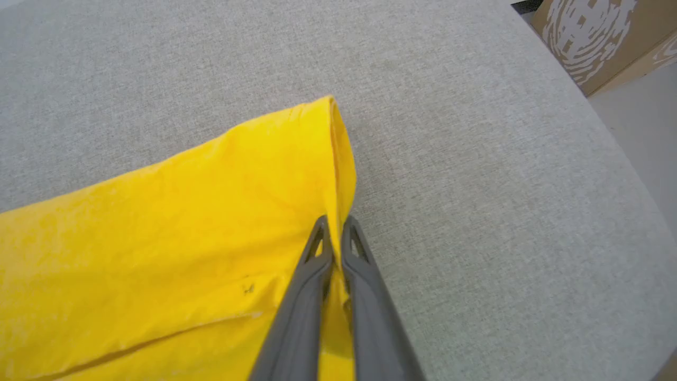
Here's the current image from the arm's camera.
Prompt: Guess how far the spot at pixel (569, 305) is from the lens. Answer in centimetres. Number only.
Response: 12.7

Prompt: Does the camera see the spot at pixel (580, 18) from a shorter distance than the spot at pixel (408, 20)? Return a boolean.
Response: False

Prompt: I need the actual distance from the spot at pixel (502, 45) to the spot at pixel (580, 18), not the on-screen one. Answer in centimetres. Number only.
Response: 53.8

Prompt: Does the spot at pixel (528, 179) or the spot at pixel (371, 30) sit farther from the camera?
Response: spot at pixel (371, 30)

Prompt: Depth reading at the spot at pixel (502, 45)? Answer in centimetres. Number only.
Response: 17.9

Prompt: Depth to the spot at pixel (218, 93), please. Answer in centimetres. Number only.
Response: 16.3

